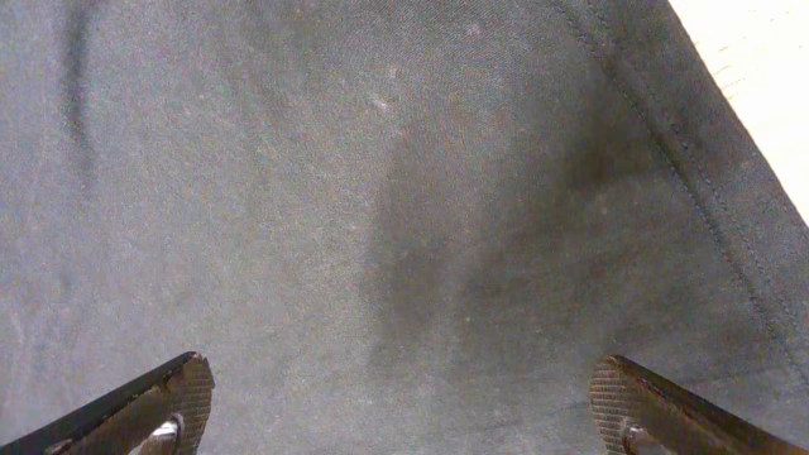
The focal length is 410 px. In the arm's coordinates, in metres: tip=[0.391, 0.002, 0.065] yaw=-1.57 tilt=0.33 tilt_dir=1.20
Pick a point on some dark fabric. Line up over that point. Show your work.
Dark fabric: pixel (408, 201)
Spot straight below the gripper: (457, 260)
Error right in the image ≈ -0.021 m
Error up in the image ≈ 0.022 m
Image right, in the arm's axes = (cos(yaw), sin(yaw)) = (cos(-1.57), sin(-1.57)) = (0.001, -1.000)
Image up, in the arm's axes = (-sin(yaw), cos(yaw)) = (1.000, 0.001)
Move = error right * image right + error up * image up = -0.021 * (0.001, -1.000) + 0.022 * (1.000, 0.001) = (0.022, 0.021) m
Goal = tip + move = (0.391, 0.002) + (0.022, 0.021) = (0.413, 0.023) m
Length of the move = sqrt(0.022^2 + 0.021^2) = 0.030 m
Lined up before moving (within 0.02 m)? 0.030 >= 0.02, so no
